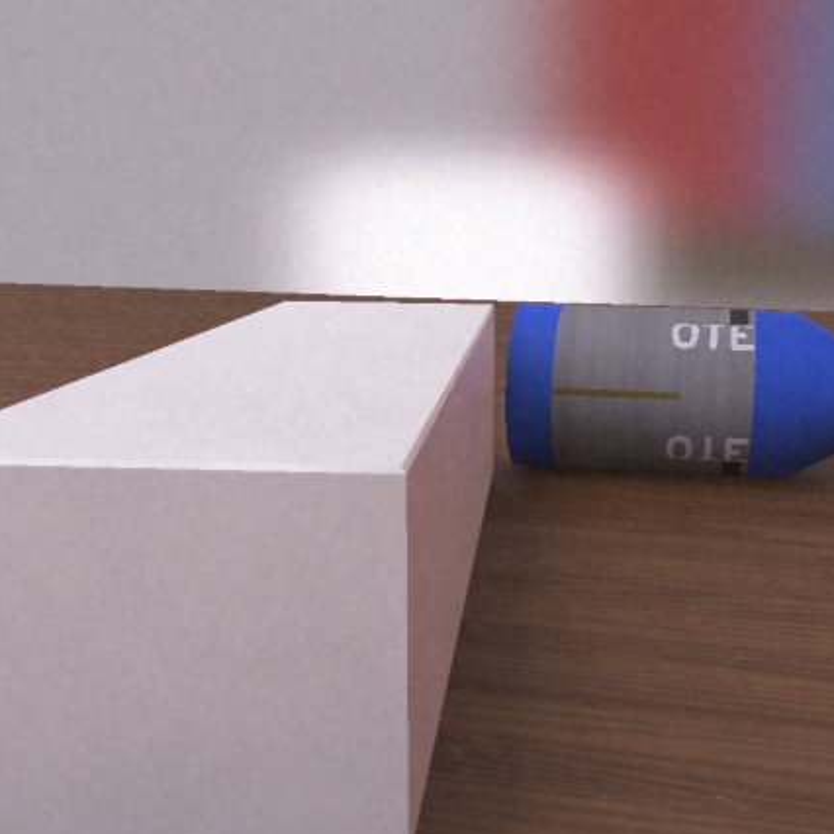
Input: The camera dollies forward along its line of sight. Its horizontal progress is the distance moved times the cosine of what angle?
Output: 11 degrees
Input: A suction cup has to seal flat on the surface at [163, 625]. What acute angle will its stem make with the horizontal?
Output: 0 degrees
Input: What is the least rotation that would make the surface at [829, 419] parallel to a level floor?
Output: 80 degrees
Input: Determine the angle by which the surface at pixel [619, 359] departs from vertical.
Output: 29 degrees
